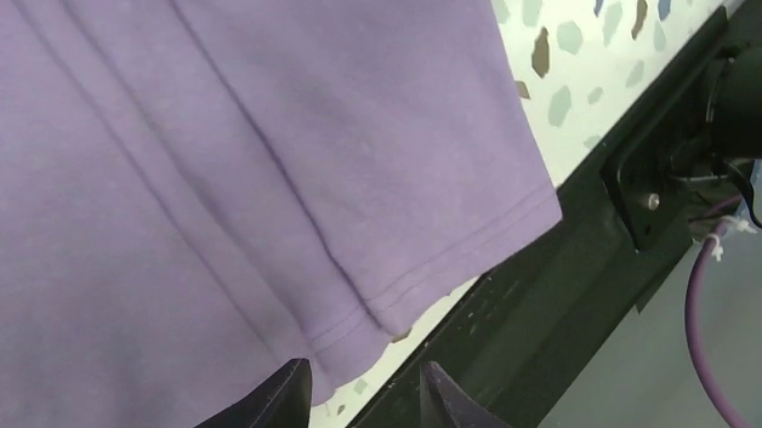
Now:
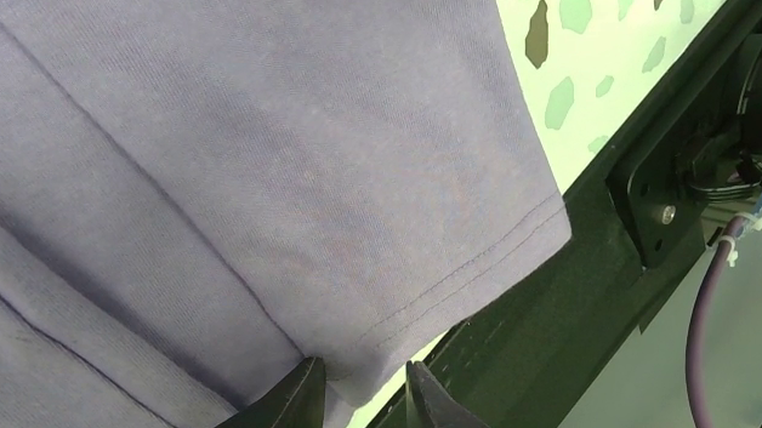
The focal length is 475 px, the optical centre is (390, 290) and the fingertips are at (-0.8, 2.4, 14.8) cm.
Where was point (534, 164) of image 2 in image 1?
[530, 157]
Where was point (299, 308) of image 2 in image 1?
[350, 248]
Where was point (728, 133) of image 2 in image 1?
[701, 138]
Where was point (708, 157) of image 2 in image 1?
[683, 154]
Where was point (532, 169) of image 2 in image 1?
[529, 161]
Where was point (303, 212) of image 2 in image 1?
[359, 175]
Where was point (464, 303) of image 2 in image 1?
[476, 262]
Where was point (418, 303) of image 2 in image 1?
[440, 258]
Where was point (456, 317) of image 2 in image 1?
[470, 272]
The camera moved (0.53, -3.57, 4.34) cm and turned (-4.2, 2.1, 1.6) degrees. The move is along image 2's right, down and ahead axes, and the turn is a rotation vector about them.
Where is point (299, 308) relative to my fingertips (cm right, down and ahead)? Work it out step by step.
Match in image 1: (350, 248)
Lens distortion: small
Without the rotation = (350, 248) rotated by (4.2, -2.1, -1.6) degrees = (330, 214)
Disparity in y = 214 - 308 = -94 px
Pixels from centre = 214 - 290 = -76 px
Depth = (focal length × move down - pixels from centre × move ahead) / disparity = (475 × (-3.57) - (-76) × 4.34) / (-94) = (-1695.75 - (-329.84)) / (-94) = -1365.91 / (-94) = 14.5 cm
Right of the camera = (x - centre x) × depth / focal length = (299 - 390) × 14.5 / 475 = -2.8 cm
Down from the camera = (y - centre y) × depth / focal length = (308 - 290) × 14.5 / 475 = 0.5 cm
Offset = (right, down, depth) - fingertips = (-2.8, 0.5, 14.5) - (-0.8, 2.4, 14.8) = (-2.0, -1.9, -0.3) cm
Between the fingers? maybe
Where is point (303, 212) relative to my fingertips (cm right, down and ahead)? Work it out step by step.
Match in image 1: (359, 175)
Lens distortion: small
Without the rotation = (359, 175) rotated by (4.2, -2.1, -1.6) degrees = (337, 138)
Disparity in y = 138 - 212 = -74 px
Pixels from centre = 138 - 290 = -152 px
Depth = (focal length × move down - pixels from centre × move ahead) / disparity = (475 × (-3.57) - (-152) × 4.34) / (-74) = (-1695.75 - (-659.68)) / (-74) = -1036.07 / (-74) = 14.0 cm
Right of the camera = (x - centre x) × depth / focal length = (303 - 390) × 14.0 / 475 = -2.6 cm
Down from the camera = (y - centre y) × depth / focal length = (212 - 290) × 14.0 / 475 = -2.3 cm
Offset = (right, down, depth) - fingertips = (-2.6, -2.3, 14.0) - (-0.8, 2.4, 14.8) = (-1.8, -4.7, -0.8) cm
Between the fingers? no
